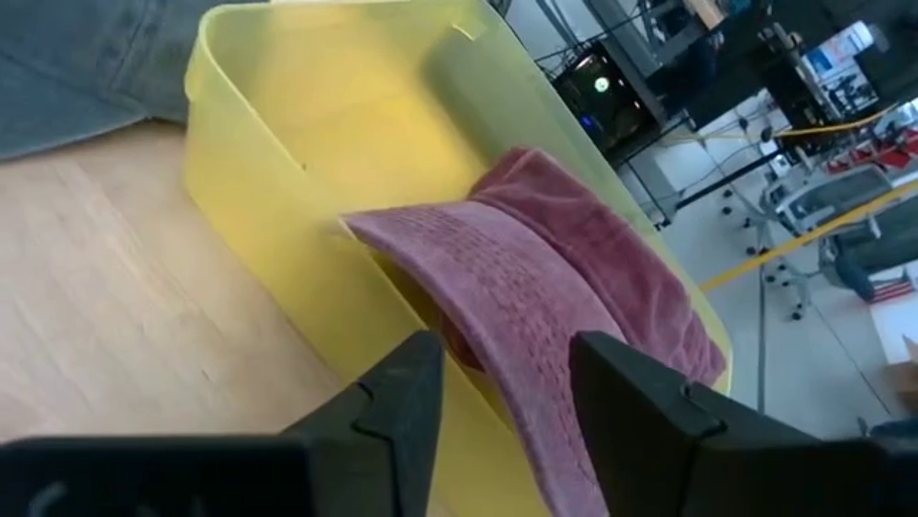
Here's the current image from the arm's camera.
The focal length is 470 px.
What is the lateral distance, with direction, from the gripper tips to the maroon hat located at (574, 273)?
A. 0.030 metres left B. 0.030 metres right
B
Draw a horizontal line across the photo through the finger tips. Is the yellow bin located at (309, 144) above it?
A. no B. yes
B
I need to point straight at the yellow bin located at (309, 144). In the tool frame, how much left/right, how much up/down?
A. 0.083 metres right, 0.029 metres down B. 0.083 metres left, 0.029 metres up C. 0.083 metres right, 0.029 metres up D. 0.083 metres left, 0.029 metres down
B
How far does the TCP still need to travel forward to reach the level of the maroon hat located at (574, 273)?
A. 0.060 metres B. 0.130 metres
A
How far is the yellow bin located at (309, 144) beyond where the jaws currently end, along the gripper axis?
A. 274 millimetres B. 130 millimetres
B
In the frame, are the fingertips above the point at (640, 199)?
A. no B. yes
A
